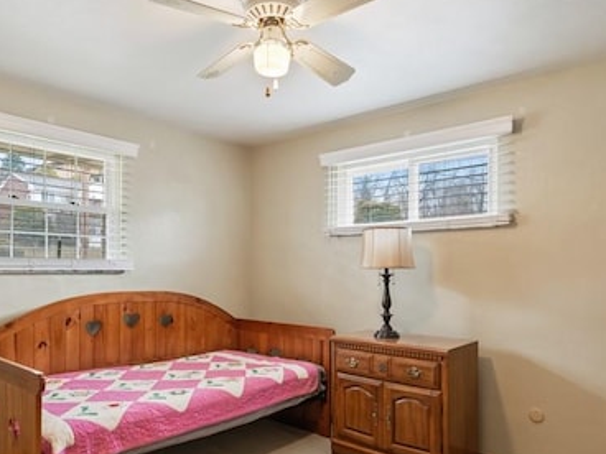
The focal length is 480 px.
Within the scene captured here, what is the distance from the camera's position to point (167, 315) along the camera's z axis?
3636 millimetres

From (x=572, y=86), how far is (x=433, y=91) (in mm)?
779

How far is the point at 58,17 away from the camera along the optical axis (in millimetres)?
2226

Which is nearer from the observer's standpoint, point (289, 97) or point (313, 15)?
point (313, 15)

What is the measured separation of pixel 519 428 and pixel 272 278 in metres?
2.24

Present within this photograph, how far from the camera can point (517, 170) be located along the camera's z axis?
300cm

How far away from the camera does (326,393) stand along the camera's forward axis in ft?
11.2

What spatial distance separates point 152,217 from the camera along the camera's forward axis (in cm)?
368

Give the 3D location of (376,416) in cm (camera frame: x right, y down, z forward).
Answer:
(44, 116, 283)

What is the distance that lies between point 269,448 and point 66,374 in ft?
4.68

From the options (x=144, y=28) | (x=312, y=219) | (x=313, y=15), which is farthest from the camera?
(x=312, y=219)

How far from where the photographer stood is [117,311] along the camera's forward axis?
333cm

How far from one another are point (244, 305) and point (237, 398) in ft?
5.48

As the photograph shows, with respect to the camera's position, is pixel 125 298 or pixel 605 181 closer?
pixel 605 181

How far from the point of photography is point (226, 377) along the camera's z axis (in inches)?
118

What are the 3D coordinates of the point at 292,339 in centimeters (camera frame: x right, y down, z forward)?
(-9, 89, 368)

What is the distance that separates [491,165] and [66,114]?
9.27 ft

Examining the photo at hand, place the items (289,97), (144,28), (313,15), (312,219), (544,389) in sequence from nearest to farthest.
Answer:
(313,15) < (144,28) < (544,389) < (289,97) < (312,219)

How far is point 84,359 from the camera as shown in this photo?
3.11 meters

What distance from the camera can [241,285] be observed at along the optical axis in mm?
4350

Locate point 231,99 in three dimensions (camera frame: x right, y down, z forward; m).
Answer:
(-0.50, -0.86, 3.29)

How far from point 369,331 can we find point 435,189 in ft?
3.62

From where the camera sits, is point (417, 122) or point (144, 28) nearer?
point (144, 28)
